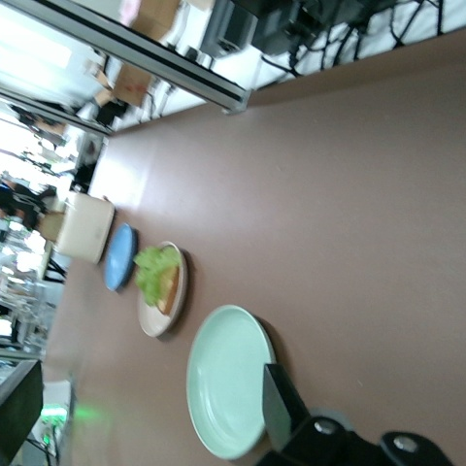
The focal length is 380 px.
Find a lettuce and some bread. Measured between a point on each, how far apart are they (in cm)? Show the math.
Lettuce: pixel (151, 261), depth ≈ 78.9 cm
Bread: pixel (169, 277), depth ≈ 75.8 cm
Difference in the image plane ≈ 4.7 cm
Depth difference = 78.9 − 75.8 = 3.1 cm
Straight-line distance = √(difference in the image plane² + depth difference²) = √(4.7² + 3.1²) = 5.6 cm
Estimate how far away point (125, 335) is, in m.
0.964
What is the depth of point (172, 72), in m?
0.662
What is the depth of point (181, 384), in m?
0.668
